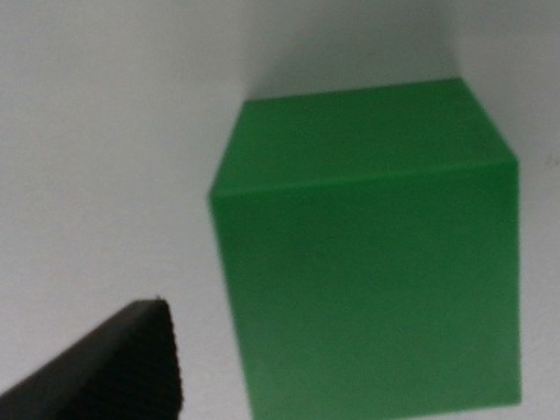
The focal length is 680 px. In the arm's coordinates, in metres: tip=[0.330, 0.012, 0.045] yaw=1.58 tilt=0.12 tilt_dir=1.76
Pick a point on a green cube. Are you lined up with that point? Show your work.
Green cube: at (371, 258)
Where the gripper would land: (416, 371)
Gap right in the picture ≈ -0.009 m
Gap up in the picture ≈ 0.025 m
Picture right, in the arm's axes = (cos(yaw), sin(yaw)) = (cos(1.58), sin(1.58)) = (-0.009, 1.000)
Picture up, in the arm's axes = (-sin(yaw), cos(yaw)) = (-1.000, -0.009)
Move = gap right * picture right + gap up * picture up = -0.009 * (-0.009, 1.000) + 0.025 * (-1.000, -0.009) = (-0.025, -0.009) m
Target = tip + move = (0.330, 0.012) + (-0.025, -0.009) = (0.305, 0.003) m
Distance to move = sqrt((-0.025)^2 + (-0.009)^2) = 0.027 m
Lined up (within 0.02 m)? 0.027 >= 0.02, so no
